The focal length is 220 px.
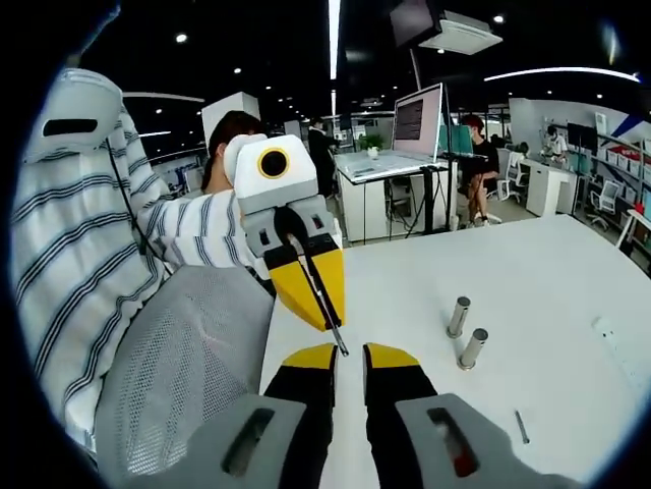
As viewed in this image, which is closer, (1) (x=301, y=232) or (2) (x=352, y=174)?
(1) (x=301, y=232)

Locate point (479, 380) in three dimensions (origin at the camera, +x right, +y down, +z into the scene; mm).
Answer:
(176, 165, 191)

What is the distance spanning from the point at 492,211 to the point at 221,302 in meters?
3.184

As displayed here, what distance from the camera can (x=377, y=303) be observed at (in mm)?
356

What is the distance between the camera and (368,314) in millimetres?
336

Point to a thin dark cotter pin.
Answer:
[344,348]

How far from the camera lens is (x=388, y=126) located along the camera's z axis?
4.692 meters

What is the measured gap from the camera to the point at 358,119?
15.209ft

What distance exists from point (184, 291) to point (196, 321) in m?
0.047

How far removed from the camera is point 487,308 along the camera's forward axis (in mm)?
292

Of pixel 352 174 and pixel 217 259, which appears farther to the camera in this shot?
pixel 352 174

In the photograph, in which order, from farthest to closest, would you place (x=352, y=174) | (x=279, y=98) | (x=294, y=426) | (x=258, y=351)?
(x=279, y=98) > (x=352, y=174) > (x=258, y=351) > (x=294, y=426)

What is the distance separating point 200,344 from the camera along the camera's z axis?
9.07 inches

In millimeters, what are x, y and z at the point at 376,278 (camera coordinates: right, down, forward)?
(72, 57, 416)

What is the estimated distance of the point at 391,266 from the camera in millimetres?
447

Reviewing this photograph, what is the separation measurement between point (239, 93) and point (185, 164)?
8.908ft

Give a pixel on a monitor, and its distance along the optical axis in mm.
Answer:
(417, 118), 572 mm

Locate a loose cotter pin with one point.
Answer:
(519, 427)

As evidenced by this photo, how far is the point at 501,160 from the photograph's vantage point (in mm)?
1836

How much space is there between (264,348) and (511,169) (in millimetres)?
3599
